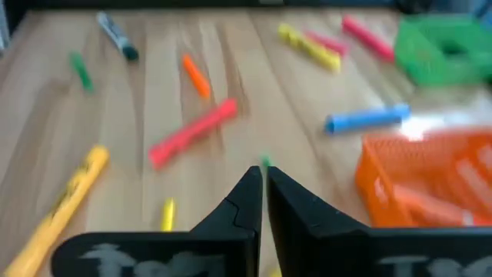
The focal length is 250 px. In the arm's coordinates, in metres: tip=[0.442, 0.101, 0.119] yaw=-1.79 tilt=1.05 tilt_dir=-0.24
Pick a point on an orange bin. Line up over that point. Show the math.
Orange bin: at (438, 165)
Going straight down, the gripper lands at: (251, 258)
Error right in the image ≈ 0.213 m
Error up in the image ≈ 0.099 m
Image right, in the arm's axes = (cos(yaw), sin(yaw)) = (cos(-1.79), sin(-1.79)) = (-0.217, -0.976)
Image up, in the arm's axes = (-sin(yaw), cos(yaw)) = (0.976, -0.217)
Move = error right × image right + error up × image up = 0.213 × (-0.217, -0.976) + 0.099 × (0.976, -0.217) = (0.050, -0.229) m
Goal = tip + move = (0.442, 0.101) + (0.050, -0.229) = (0.492, -0.128) m
Length of the move = √(0.050² + (-0.229)²) = 0.234 m
Lined up already (within 0.02 m)? 0.234 ≥ 0.02, so no
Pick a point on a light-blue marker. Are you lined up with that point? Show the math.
Light-blue marker: at (371, 118)
Going straight down, the gripper lands at: (251, 258)
Error right in the image ≈ 0.152 m
Error up in the image ≈ 0.162 m
Image right, in the arm's axes = (cos(yaw), sin(yaw)) = (cos(-1.79), sin(-1.79)) = (-0.217, -0.976)
Image up, in the arm's axes = (-sin(yaw), cos(yaw)) = (0.976, -0.217)
Move = error right × image right + error up × image up = 0.152 × (-0.217, -0.976) + 0.162 × (0.976, -0.217) = (0.125, -0.184) m
Goal = tip + move = (0.442, 0.101) + (0.125, -0.184) = (0.567, -0.083) m
Length of the move = √(0.125² + (-0.184)²) = 0.222 m
Lined up (within 0.02 m)? 0.222 ≥ 0.02, so no
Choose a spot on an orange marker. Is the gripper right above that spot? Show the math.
Orange marker: at (198, 80)
Going straight down, the gripper lands at: (251, 258)
Error right in the image ≈ -0.069 m
Error up in the image ≈ 0.217 m
Image right, in the arm's axes = (cos(yaw), sin(yaw)) = (cos(-1.79), sin(-1.79)) = (-0.217, -0.976)
Image up, in the arm's axes = (-sin(yaw), cos(yaw)) = (0.976, -0.217)
Move = error right × image right + error up × image up = -0.069 × (-0.217, -0.976) + 0.217 × (0.976, -0.217) = (0.227, 0.020) m
Goal = tip + move = (0.442, 0.101) + (0.227, 0.020) = (0.669, 0.121) m
Length of the move = √(0.227² + 0.020²) = 0.228 m
Lined up (within 0.02 m)? 0.228 ≥ 0.02, so no
